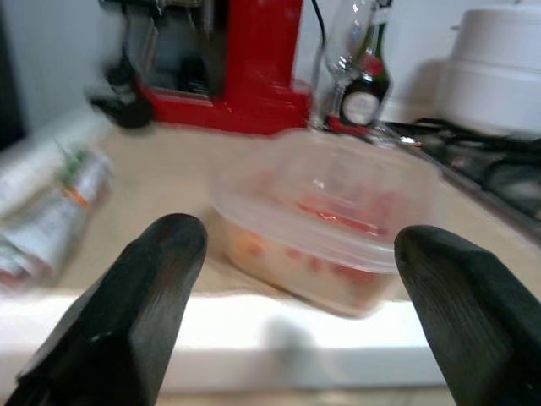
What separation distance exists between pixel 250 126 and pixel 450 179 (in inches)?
11.01

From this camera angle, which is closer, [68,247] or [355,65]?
[68,247]

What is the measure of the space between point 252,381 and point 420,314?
0.433 feet

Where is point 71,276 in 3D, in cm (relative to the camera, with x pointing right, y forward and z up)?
(-11.9, 20.3, -4.3)

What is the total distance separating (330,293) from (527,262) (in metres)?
0.21

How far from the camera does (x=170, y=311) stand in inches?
3.05

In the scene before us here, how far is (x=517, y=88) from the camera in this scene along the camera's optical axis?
1.650ft

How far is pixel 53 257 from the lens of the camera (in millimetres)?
195

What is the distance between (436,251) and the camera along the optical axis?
0.08 m

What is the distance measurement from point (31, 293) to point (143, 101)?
309 mm

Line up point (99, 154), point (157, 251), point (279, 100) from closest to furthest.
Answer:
1. point (157, 251)
2. point (99, 154)
3. point (279, 100)

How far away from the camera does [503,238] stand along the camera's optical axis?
0.33m

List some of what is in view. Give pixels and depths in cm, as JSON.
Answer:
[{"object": "packet", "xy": [56, 218], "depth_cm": 21.3}]

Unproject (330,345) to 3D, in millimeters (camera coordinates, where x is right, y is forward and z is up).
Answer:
(33, 192, -79)

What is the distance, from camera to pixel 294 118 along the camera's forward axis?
497 mm

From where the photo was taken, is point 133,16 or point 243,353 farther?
point 133,16

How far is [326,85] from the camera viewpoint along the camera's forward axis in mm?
599

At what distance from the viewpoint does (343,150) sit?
0.31m
